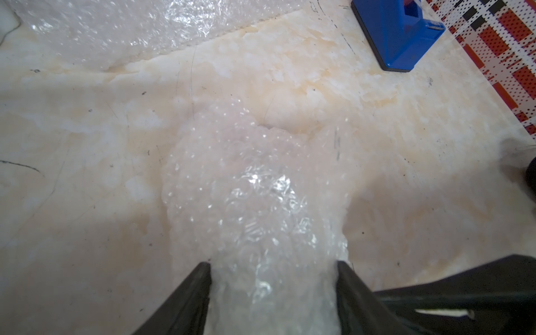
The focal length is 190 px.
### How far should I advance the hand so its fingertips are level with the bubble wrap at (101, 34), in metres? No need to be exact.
0.09 m

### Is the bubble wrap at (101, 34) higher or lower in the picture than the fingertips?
higher

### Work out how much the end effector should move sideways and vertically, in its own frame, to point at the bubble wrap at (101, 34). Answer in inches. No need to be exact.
5 in to the left / 4 in up

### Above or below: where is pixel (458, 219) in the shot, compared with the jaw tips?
above

